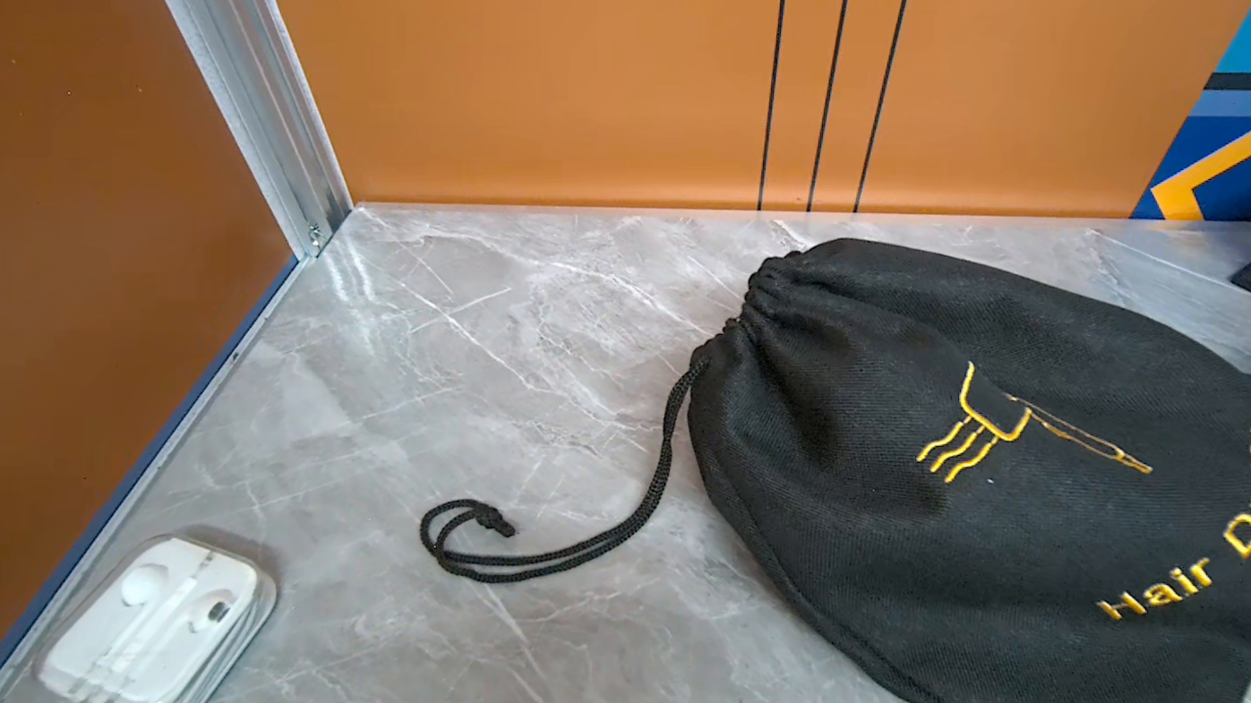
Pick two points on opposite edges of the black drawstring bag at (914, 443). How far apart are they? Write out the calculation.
Real size ≈ 14.4 cm
Endpoints: (833, 643), (986, 267)
Apparent size = sqrt((986 - 833)^2 + (643 - 267)^2) = 406 px
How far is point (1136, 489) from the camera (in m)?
0.186
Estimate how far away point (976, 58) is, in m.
0.385
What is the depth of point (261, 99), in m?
0.395
